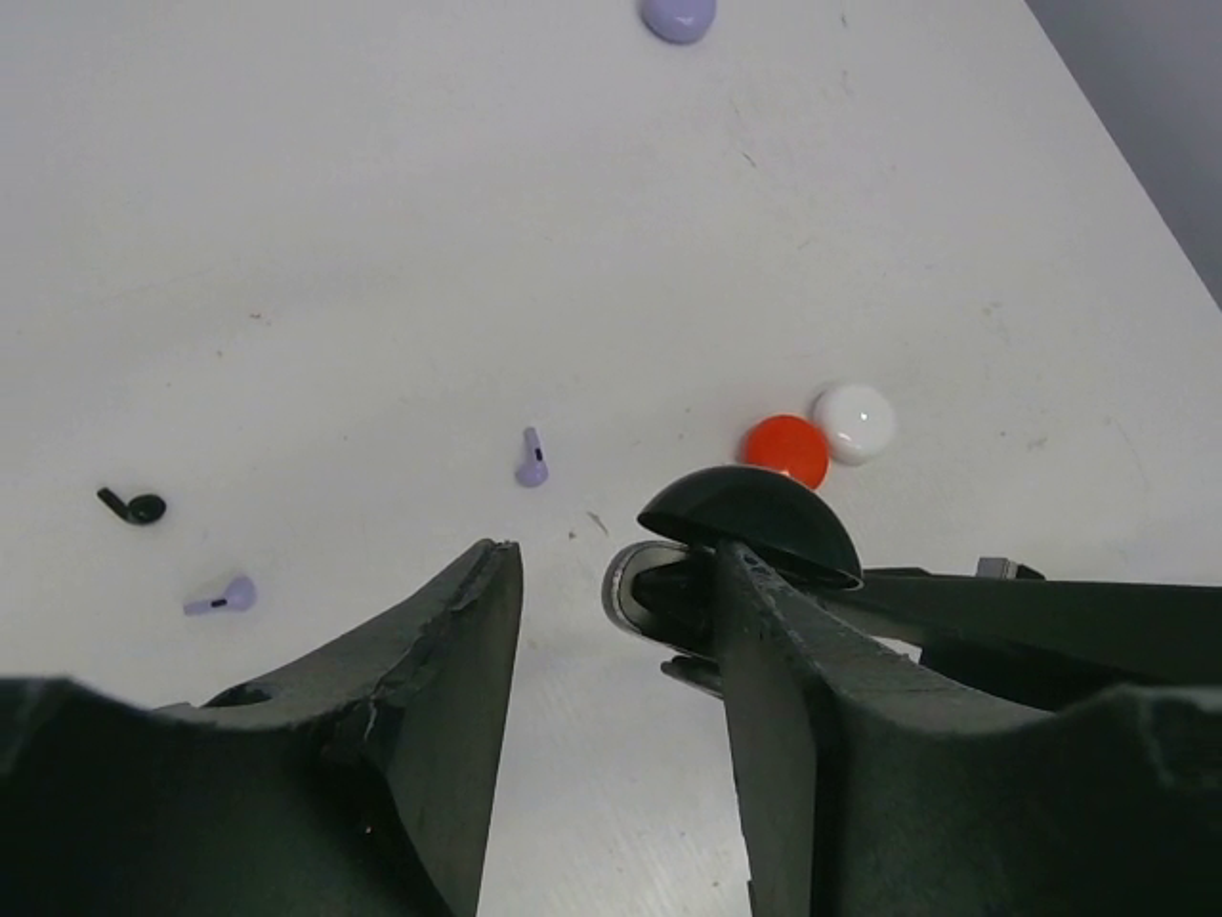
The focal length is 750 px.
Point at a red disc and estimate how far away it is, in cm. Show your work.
Pixel: (787, 444)
Edge pixels: (750, 431), (829, 461)
Size in the image = √((829 − 750)² + (461 − 431)²) = 85 px
Actual size ≈ 4.8 cm
Distance from the camera = focal length × actual size / size in the image = 750 × 4.8 / 85 = 42.4 cm
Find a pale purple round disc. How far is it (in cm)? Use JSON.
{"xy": [680, 27], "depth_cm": 49.2}
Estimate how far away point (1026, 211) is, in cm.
52.6
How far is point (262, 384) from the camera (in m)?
0.40
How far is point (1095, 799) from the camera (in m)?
0.04
